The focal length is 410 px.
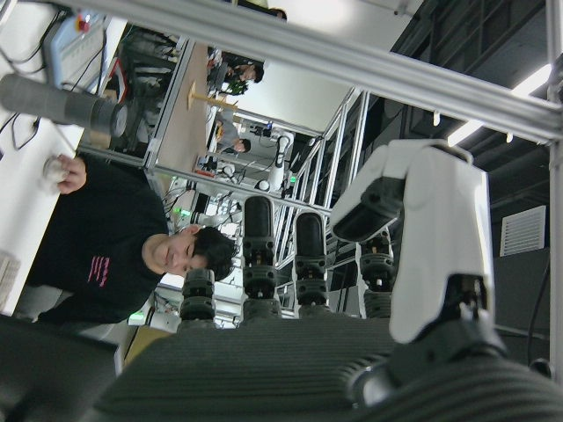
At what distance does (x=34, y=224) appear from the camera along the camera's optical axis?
3.483ft

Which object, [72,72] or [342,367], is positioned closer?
[342,367]

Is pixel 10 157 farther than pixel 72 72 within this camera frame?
No

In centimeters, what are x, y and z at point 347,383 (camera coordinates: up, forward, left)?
(-3.9, 9.2, -1.5)

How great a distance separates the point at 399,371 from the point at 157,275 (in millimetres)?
1430

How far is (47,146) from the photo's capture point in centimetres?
103.6

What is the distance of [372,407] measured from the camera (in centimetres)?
8.4

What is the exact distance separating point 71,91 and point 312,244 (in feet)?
2.533

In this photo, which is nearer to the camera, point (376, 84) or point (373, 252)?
point (373, 252)

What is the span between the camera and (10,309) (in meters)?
1.016

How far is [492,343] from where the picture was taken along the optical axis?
8.3 cm

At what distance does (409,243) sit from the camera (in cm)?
10.7

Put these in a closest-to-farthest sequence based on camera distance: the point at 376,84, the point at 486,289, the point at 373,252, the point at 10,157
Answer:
the point at 486,289
the point at 373,252
the point at 376,84
the point at 10,157

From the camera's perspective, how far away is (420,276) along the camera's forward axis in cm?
10.0

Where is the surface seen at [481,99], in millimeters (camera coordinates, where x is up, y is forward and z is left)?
(176, 627, -306)

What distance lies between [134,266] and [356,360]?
1381 mm

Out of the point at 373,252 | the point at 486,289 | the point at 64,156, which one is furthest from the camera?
the point at 64,156

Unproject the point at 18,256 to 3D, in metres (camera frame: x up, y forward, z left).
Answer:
(-0.106, 1.012, 0.659)

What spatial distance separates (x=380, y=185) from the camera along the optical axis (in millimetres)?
132

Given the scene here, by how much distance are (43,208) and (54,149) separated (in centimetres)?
16.4

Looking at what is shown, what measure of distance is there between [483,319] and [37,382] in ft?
1.964

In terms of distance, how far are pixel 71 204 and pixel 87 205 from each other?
47mm

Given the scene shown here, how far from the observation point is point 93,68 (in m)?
1.119
